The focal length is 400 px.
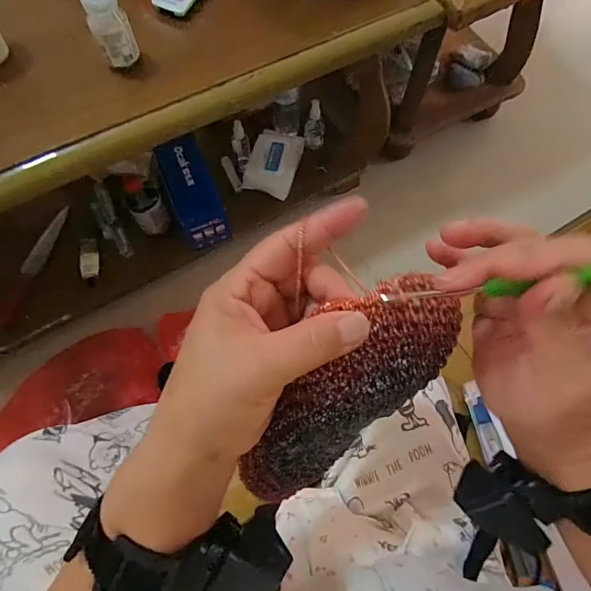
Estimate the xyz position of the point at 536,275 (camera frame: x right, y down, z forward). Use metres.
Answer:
(0.094, -0.008, 0.158)

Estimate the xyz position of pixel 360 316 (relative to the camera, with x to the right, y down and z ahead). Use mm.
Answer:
(29, 9, 179)

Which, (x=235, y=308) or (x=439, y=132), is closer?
(x=235, y=308)

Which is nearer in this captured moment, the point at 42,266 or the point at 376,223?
the point at 42,266

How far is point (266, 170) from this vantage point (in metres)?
0.886

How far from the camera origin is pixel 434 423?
420mm

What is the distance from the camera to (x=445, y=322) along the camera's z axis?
0.672 feet

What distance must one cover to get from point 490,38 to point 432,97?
21.5 centimetres

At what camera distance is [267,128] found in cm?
92.1

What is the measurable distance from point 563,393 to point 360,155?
873mm

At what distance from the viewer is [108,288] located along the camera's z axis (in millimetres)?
845

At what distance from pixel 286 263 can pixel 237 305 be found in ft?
0.099

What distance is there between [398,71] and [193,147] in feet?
1.611

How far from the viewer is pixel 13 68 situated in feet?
1.731

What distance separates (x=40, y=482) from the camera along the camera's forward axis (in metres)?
0.409

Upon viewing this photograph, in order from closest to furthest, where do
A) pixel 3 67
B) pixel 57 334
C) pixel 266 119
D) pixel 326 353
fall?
pixel 326 353 → pixel 3 67 → pixel 57 334 → pixel 266 119

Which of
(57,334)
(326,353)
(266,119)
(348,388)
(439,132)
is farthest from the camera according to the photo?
(439,132)

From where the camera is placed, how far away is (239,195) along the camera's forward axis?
906mm

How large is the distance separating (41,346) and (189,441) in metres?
0.793

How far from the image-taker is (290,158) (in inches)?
35.62

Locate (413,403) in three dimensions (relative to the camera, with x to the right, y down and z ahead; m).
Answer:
(0.123, 0.113, 0.422)

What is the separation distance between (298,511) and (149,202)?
0.606 meters
